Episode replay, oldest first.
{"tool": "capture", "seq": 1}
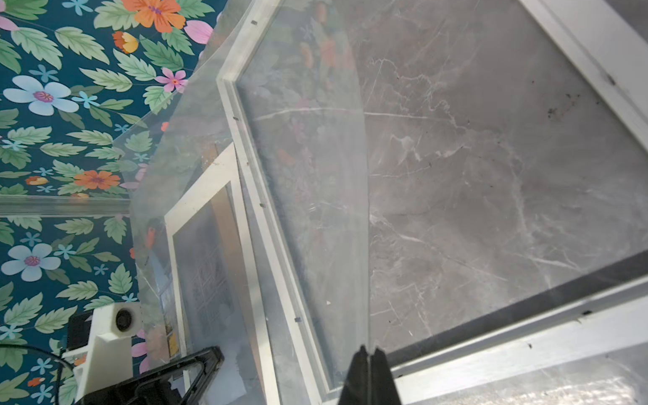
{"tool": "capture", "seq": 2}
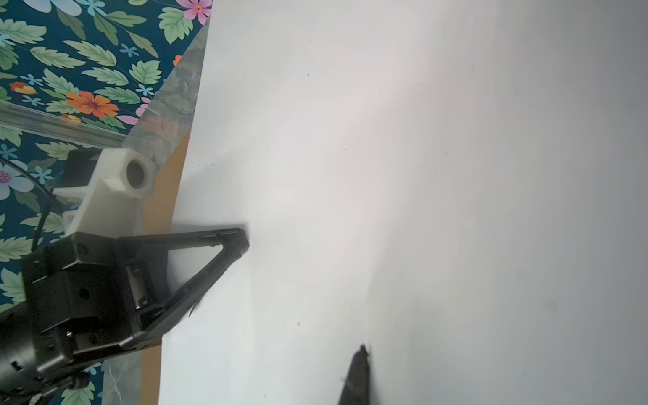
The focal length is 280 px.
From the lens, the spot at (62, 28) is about 23in away.
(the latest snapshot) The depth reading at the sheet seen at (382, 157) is 7in.
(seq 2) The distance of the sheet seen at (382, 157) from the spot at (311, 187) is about 2in.
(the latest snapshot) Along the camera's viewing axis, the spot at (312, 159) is 8in out.
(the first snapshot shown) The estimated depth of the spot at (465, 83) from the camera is 8in.
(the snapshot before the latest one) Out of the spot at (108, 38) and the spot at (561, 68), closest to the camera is the spot at (561, 68).
